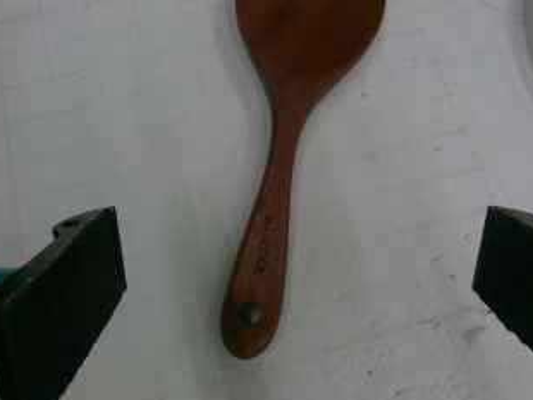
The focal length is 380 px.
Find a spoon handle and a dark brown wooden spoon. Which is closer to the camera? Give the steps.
Spoon handle: pixel (253, 296), depth ≈ 14.7 cm
Dark brown wooden spoon: pixel (306, 36), depth ≈ 17.6 cm
Comparison: 14.7 < 17.6
Answer: spoon handle
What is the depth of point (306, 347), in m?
0.157
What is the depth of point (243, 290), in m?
0.148
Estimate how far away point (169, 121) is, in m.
0.179
